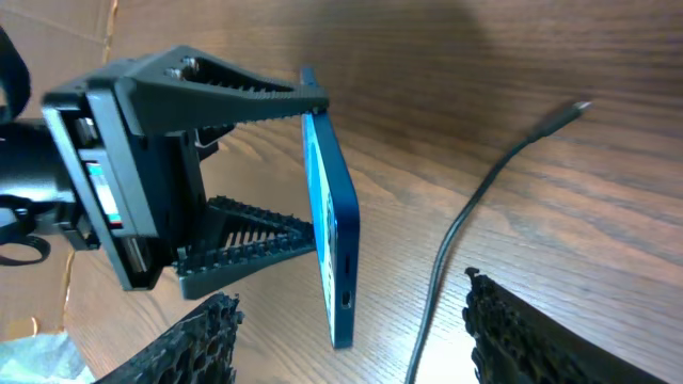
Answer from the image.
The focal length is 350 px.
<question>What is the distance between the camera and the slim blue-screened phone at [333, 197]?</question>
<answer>~0.098 m</answer>
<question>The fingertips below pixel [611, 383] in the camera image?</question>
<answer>no</answer>
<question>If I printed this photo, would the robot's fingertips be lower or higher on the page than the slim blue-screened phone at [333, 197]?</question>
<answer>lower</answer>
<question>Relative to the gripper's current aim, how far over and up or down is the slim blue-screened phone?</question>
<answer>left: 0.001 m, up: 0.029 m</answer>
